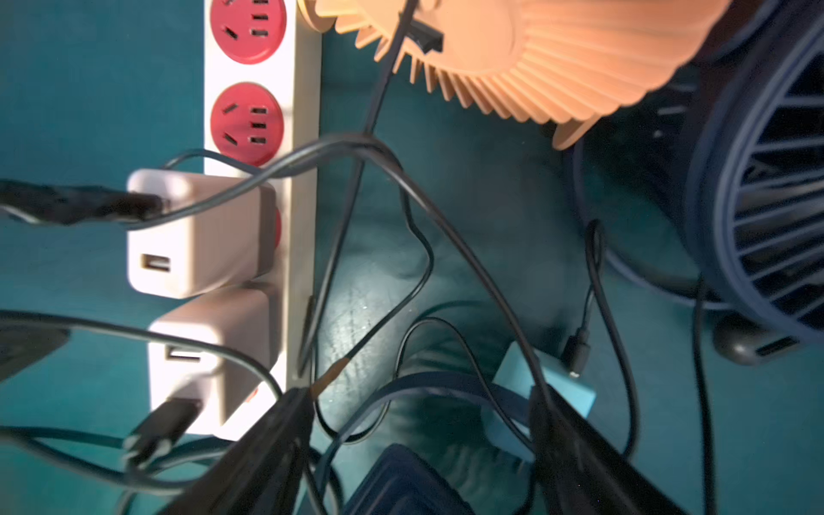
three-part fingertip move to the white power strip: Left 6.4 centimeters, up 9.6 centimeters, forward 9.5 centimeters.
